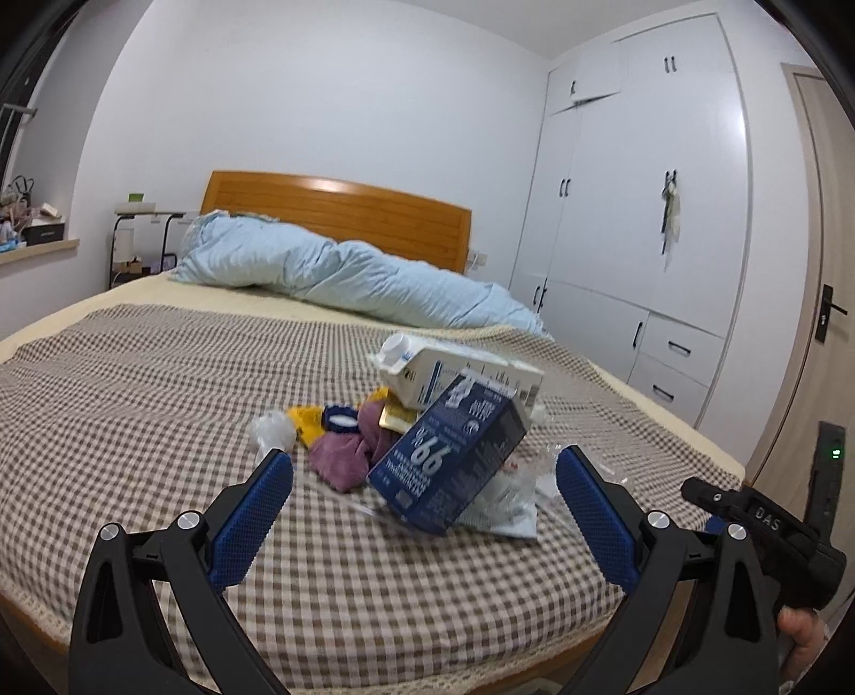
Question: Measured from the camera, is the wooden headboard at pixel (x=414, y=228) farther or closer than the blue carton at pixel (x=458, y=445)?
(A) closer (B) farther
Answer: B

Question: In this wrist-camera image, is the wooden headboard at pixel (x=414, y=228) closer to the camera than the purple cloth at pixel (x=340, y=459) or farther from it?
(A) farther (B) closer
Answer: A

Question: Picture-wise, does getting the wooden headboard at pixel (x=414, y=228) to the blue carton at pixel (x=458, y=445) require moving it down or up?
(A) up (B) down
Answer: B

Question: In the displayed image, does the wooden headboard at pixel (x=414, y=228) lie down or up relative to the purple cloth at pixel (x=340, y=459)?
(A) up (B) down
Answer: A

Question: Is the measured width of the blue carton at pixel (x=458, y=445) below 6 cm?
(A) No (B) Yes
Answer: A

